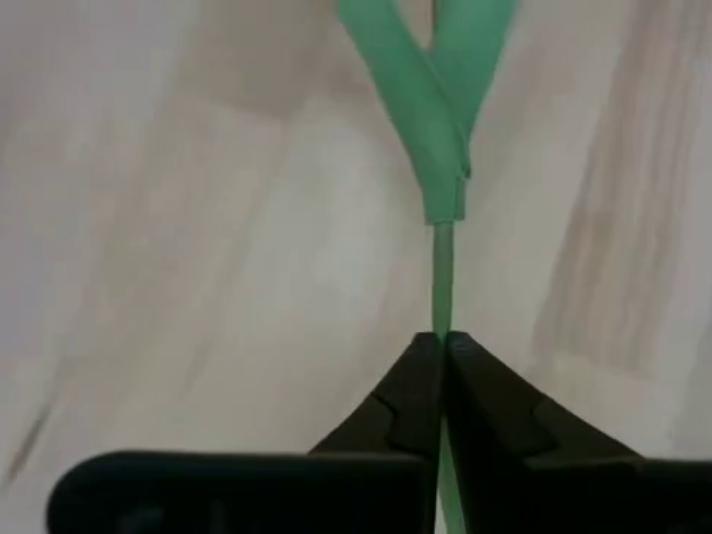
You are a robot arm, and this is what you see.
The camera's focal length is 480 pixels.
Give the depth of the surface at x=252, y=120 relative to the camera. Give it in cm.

16.1

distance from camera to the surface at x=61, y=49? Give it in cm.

17.2

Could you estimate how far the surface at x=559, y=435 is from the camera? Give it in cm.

6.0

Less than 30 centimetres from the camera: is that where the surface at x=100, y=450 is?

yes

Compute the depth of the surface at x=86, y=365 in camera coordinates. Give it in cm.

15.5

